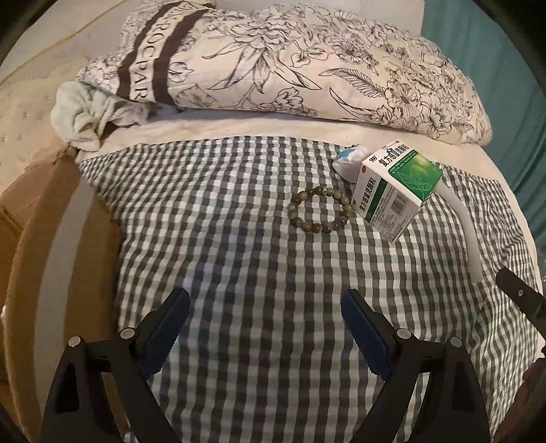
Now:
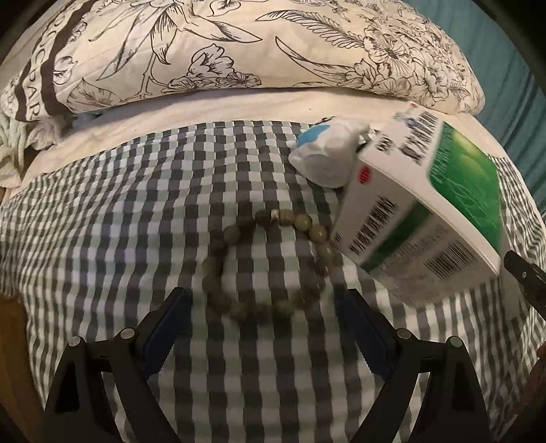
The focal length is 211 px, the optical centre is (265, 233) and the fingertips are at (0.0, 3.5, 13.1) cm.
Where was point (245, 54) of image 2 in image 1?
[310, 96]
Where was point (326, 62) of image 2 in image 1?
[359, 106]
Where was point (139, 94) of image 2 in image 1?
[234, 106]
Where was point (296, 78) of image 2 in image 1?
[339, 115]
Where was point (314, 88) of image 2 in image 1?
[351, 121]
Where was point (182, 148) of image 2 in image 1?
[271, 149]
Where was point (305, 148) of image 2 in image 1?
[341, 159]
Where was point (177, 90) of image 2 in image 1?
[261, 109]
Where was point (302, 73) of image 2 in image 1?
[343, 112]
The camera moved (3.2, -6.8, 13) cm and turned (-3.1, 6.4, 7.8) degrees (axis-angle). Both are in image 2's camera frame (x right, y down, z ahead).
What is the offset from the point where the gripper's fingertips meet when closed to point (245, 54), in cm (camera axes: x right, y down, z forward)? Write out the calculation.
Same point in image 1: (310, 96)
Lens distortion: too large to triangulate
Depth by eye ≈ 16.1 cm
Right of the camera ≈ -2.1 cm
Down from the camera ≈ -18.8 cm
From the fingertips = (right, down, depth) − fingertips = (-2.1, -18.8, 16.1) − (0.0, 3.5, 13.1) = (-2.1, -22.3, 3.0) cm
Between the fingers? no
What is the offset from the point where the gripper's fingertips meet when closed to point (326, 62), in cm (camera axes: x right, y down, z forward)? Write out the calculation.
Same point in image 1: (359, 106)
Lens distortion: too large to triangulate
Depth by eye ≈ 17.6 cm
Right of the camera ≈ 7.0 cm
Down from the camera ≈ -19.8 cm
From the fingertips = (right, down, depth) − fingertips = (7.0, -19.8, 17.6) − (0.0, 3.5, 13.1) = (7.0, -23.3, 4.5) cm
Between the fingers? no
